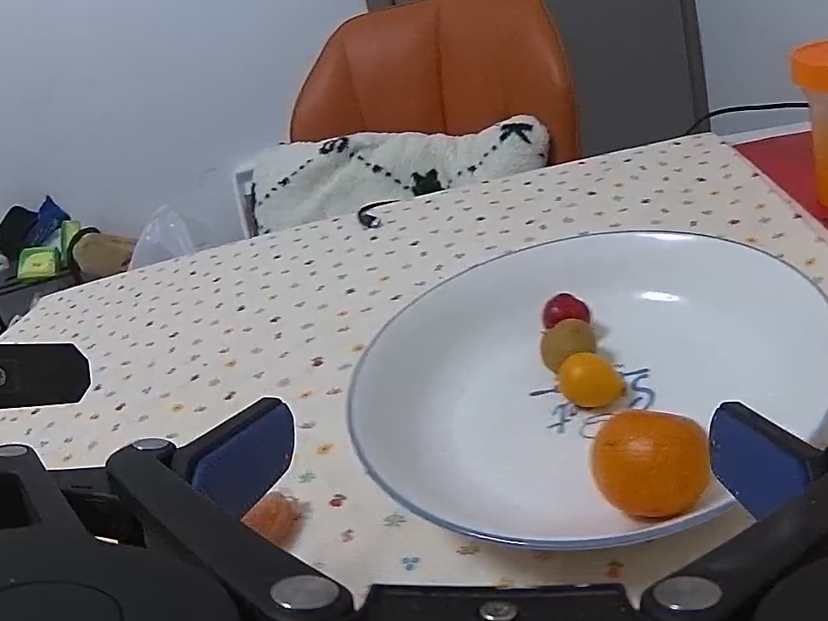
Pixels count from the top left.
Tell me if the orange at (589, 379) would slide into a 0.01 m opening without touching the sides. Format: JSON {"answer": false}
From where this photo was taken, how far away is the white plate at (458, 414) (metres)? Format: JSON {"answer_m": 0.291}
